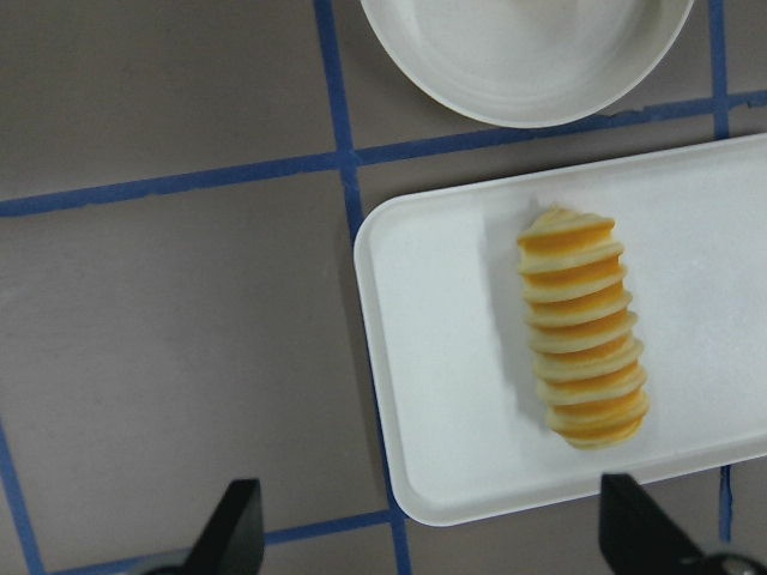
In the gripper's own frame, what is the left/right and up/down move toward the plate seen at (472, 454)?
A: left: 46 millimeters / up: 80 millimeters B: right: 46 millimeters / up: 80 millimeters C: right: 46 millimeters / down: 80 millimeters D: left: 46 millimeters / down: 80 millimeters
C: right: 46 millimeters / down: 80 millimeters
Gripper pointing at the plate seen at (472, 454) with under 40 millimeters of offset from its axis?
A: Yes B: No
B: No
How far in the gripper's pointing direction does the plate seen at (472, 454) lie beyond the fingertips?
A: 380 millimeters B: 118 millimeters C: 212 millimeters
C: 212 millimeters
